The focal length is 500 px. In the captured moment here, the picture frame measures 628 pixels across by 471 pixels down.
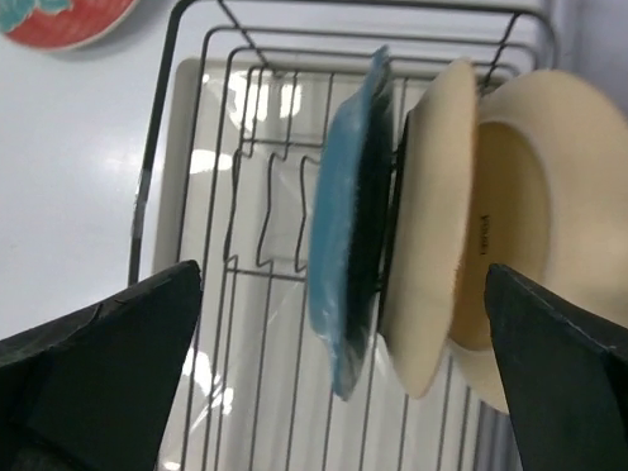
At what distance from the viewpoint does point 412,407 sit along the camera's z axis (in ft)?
1.312

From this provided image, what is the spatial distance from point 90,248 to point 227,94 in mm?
213

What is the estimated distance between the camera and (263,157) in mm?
438

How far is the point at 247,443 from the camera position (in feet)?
1.453

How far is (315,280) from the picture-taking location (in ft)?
0.758

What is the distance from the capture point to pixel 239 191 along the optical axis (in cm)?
44.5

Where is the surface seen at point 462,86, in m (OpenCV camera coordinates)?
(0.073, -0.073, 0.235)

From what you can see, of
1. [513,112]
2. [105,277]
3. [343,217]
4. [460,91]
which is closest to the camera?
[343,217]

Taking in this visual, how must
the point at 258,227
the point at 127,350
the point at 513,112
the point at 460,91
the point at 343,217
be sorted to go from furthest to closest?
the point at 258,227 > the point at 513,112 > the point at 460,91 > the point at 343,217 > the point at 127,350

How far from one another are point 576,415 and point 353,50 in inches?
16.32

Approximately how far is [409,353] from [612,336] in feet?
0.539

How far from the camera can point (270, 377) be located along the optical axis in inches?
17.19

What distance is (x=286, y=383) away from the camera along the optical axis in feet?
1.421

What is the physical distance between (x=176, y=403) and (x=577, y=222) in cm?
37.4

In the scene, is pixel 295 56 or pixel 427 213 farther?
pixel 295 56

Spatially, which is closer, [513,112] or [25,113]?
[513,112]

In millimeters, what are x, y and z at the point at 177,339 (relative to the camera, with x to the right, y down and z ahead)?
(-36, 28, 138)

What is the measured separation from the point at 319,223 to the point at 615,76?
0.321 m

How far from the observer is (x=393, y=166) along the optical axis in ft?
0.808

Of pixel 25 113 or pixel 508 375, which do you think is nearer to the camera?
pixel 508 375

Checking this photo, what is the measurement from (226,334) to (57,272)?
0.668 feet

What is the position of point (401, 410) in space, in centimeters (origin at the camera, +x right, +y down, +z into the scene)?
(7.1, 14.1, 40.2)

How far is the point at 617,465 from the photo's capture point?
71 millimetres
